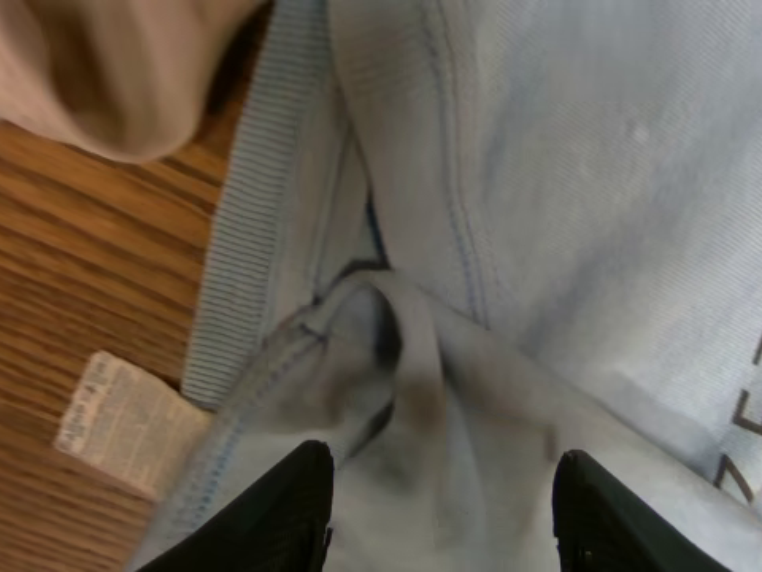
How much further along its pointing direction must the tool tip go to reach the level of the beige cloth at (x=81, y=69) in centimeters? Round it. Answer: 2 cm.
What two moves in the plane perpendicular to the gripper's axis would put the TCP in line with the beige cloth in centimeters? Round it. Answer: 6 cm left; 7 cm up.
